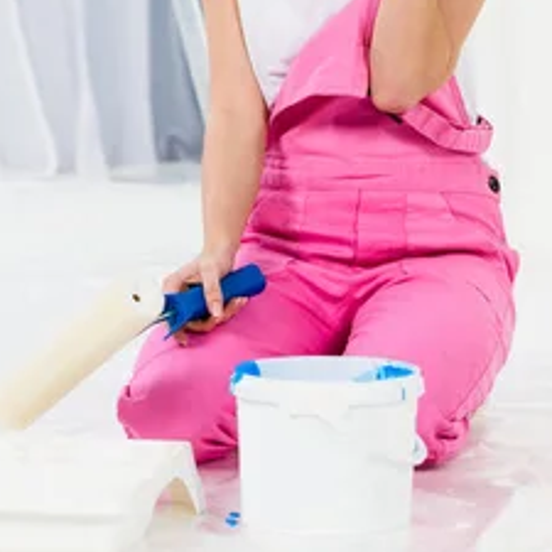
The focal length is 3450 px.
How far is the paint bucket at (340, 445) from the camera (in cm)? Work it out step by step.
Edge pixels: (237, 447), (425, 447)
Real size ≈ 19.0 cm
Size in the image = 425 − 237 = 188 px
Depth = focal length × real size / size in the image = 3450 × 19.0 / 188 = 348.7 cm
